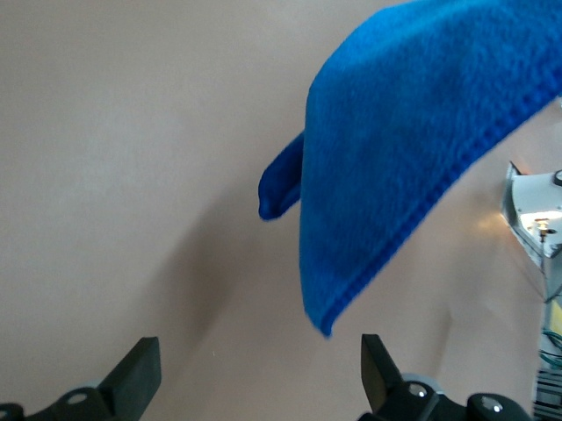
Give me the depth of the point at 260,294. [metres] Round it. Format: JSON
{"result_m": 0.42}
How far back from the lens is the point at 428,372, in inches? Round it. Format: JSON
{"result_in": 22}
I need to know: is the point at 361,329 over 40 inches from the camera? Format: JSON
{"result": false}
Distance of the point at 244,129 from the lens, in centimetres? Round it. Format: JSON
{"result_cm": 45}
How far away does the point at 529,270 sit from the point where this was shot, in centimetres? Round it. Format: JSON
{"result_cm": 85}
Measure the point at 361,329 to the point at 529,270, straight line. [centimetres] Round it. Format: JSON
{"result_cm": 62}
